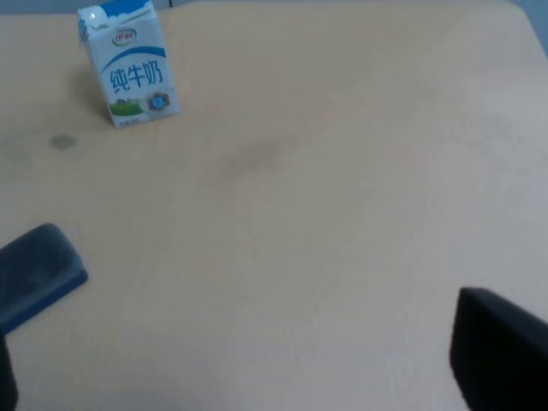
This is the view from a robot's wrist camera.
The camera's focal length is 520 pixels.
Depth comparison between the spot at pixel [485, 190] and the spot at pixel [361, 342]: which is farther?
=> the spot at pixel [485, 190]
How much distance lies between the spot at pixel [485, 190] and the block at [34, 274], point to point? Roughly is fine.
=> 381 mm
Given the spot at pixel [102, 372] and the spot at pixel [448, 189], return the one closer to the camera.
=> the spot at pixel [102, 372]
Find the distance between the block at [34, 274] and the camera. Roughly is fine.
=> 400 mm
Estimate the distance that separates the spot at pixel [340, 363] and the spot at pixel [448, 189]. Roughly is fine.
=> 192 mm
